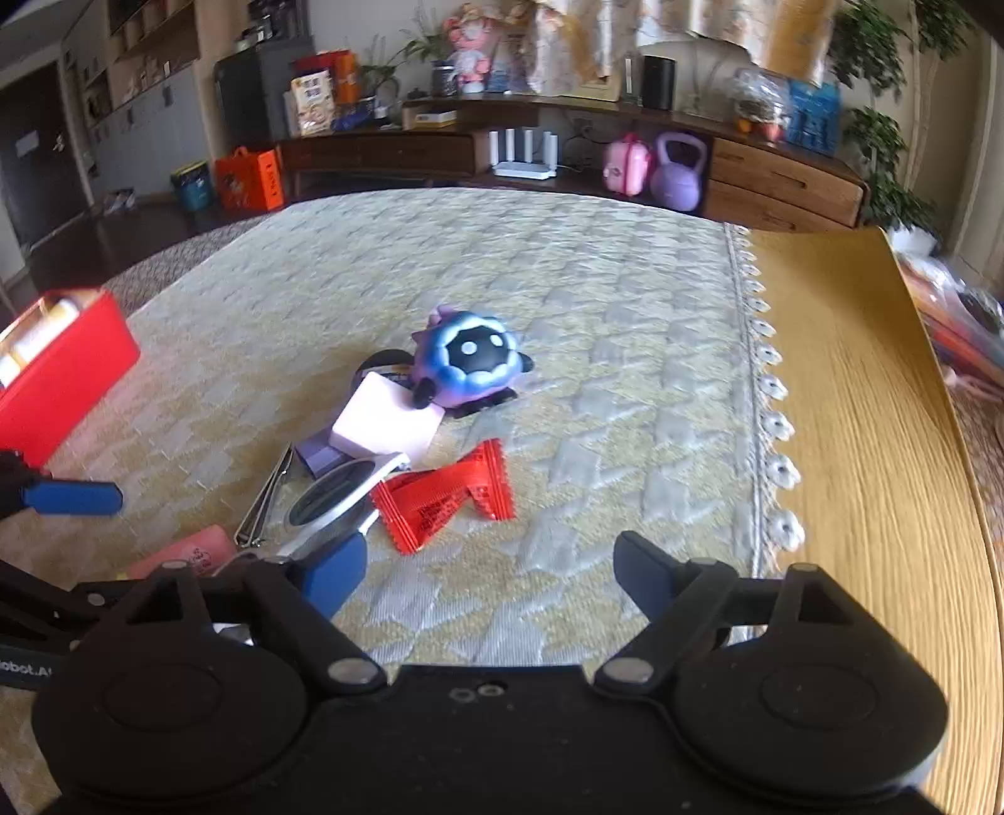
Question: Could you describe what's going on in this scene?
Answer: A black gripper with blue tips reaches over a table covered with a patterned cloth, where a small group of items lies, including a round blue-and-purple toy and a red wrapped item. Behind the table is a living room with a low wooden cabinet, plants and curtains.

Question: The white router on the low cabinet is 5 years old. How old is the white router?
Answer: 5 years old

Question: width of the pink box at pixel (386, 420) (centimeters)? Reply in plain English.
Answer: The pink box at pixel (386, 420) measures 4.2 centimeters across.

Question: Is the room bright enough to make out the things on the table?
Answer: Yes, soft daylight makes the things on the table easy to see.

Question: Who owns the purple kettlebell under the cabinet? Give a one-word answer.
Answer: Unknown

